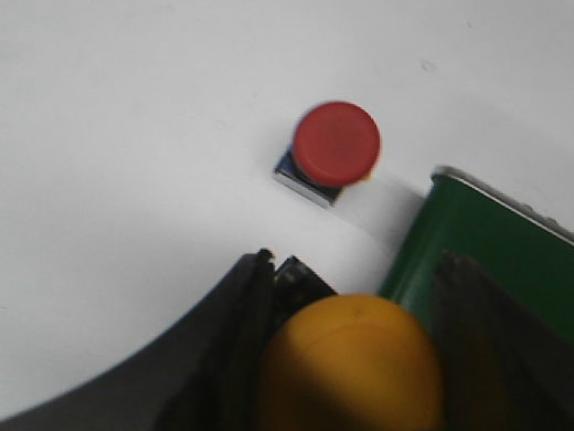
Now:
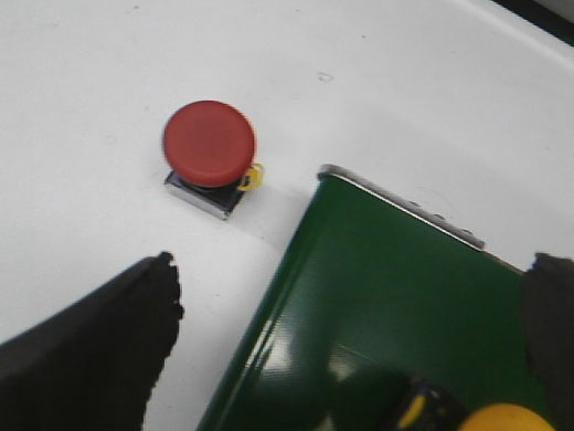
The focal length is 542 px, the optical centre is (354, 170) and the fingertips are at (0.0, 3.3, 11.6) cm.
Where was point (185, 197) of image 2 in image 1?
[291, 185]
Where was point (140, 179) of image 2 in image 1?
[247, 166]
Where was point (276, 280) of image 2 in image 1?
[388, 281]
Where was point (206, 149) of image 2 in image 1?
[332, 150]
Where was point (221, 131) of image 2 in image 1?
[350, 134]
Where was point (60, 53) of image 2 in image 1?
[173, 37]
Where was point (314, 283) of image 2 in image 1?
[425, 284]
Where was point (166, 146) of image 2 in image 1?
[296, 146]
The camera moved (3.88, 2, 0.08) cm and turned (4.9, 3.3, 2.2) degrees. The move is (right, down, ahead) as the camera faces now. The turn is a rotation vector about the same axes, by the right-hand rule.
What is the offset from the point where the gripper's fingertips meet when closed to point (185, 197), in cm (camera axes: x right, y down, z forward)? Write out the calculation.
In image 1: (291, 185)
Lens distortion: small
With the camera's turn undone = (291, 185) rotated by (-4.9, -3.3, -2.2) degrees = (260, 235)
Disparity in x = 260 − 185 = 75 px
Pixels from centre = 260 − 354 = -94 px
Depth = (focal length × move right − pixels from centre × move ahead) / disparity = (542 × 3.88 − (-94) × 0.08) / 75 = (2102.96 − (-7.52)) / 75 = 2110.48 / 75 = 28.1 cm
Right of the camera = (x − centre x) × depth / focal length = (185 − 354) × 28.1 / 542 = -8.8 cm
Down from the camera = (y − centre y) × depth / focal length = (197 − 170) × 28.1 / 542 = 1.4 cm
From the fingertips = (right, down, depth) − fingertips = (-8.8, 1.4, 28.1) − (0.0, 3.3, 11.6) = (-8.8, -1.9, 16.5) cm
Between the fingers? no
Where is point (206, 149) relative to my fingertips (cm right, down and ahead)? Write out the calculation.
In image 1: (332, 150)
Lens distortion: small
With the camera's turn undone = (332, 150) rotated by (-4.9, -3.3, -2.2) degrees = (301, 198)
Disparity in x = 301 − 206 = 95 px
Pixels from centre = 301 − 354 = -53 px
Depth = (focal length × move right − pixels from centre × move ahead) / disparity = (542 × 3.88 − (-53) × 0.08) / 95 = (2102.96 − (-4.24)) / 95 = 2107.2 / 95 = 22.2 cm
Right of the camera = (x − centre x) × depth / focal length = (206 − 354) × 22.2 / 542 = -6.1 cm
Down from the camera = (y − centre y) × depth / focal length = (149 − 170) × 22.2 / 542 = -0.9 cm
From the fingertips = (right, down, depth) − fingertips = (-6.1, -0.9, 22.2) − (0.0, 3.3, 11.6) = (-6.1, -4.2, 10.6) cm
Between the fingers? no
